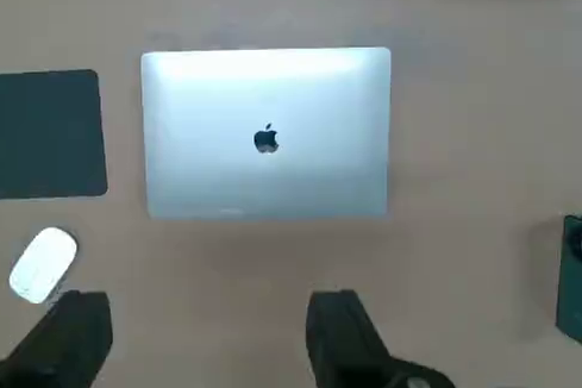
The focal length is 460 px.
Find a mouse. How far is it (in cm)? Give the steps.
Position in the image: (42, 264)
Edges: (24, 251), (64, 277)
Size in the image = √((64 − 24)² + (277 − 251)²) = 48 px
Physical size ≈ 6.3 cm
Distance from the camera = focal length × physical size / size in the image = 460 × 6.3 / 48 = 60.4 cm
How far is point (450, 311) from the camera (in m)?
0.607
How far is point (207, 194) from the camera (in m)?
0.592
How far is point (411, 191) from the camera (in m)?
0.588
